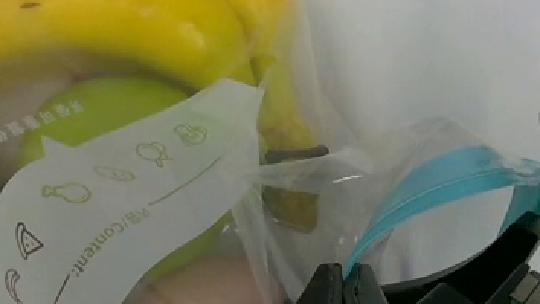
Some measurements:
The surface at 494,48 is 0.0 cm above the table.
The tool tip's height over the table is 12.2 cm.
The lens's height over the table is 26.3 cm.
